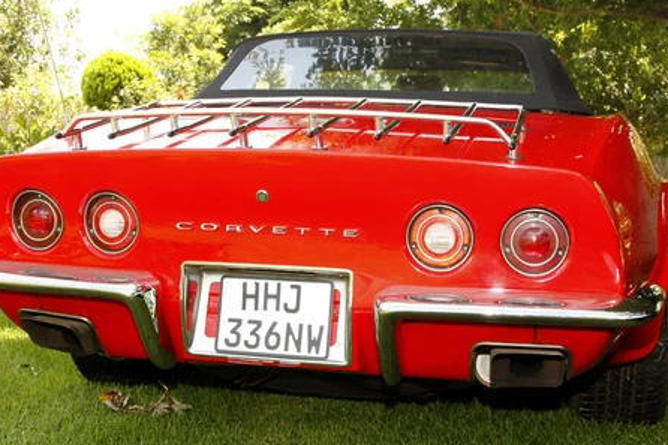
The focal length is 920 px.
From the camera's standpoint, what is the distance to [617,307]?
2.28 metres

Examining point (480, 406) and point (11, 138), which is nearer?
point (480, 406)

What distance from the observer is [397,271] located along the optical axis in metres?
2.41

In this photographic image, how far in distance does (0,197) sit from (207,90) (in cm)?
117

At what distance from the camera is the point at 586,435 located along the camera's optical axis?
306 cm

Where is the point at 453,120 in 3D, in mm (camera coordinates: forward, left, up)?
(2462, -320, 273)

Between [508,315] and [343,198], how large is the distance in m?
0.53

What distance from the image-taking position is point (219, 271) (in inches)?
101

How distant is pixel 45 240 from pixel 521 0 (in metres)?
5.03

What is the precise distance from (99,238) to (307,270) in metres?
0.66

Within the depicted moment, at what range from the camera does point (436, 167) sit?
7.81ft

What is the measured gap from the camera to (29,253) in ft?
9.06

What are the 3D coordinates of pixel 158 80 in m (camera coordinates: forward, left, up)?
(21.95, 4.20, 3.39)

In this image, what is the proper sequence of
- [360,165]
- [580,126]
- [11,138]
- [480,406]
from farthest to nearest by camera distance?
[11,138], [480,406], [580,126], [360,165]

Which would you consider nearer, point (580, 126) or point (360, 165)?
point (360, 165)

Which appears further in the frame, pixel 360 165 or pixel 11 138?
pixel 11 138

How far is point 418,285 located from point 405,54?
1432 mm

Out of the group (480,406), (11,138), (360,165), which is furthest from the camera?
(11,138)

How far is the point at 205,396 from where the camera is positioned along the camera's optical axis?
3.51m

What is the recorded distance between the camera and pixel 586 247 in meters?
2.31

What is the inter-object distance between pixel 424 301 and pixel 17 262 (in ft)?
4.12

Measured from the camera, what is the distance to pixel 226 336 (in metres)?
2.53

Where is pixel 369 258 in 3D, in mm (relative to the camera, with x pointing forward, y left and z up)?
(2427, -93, -95)
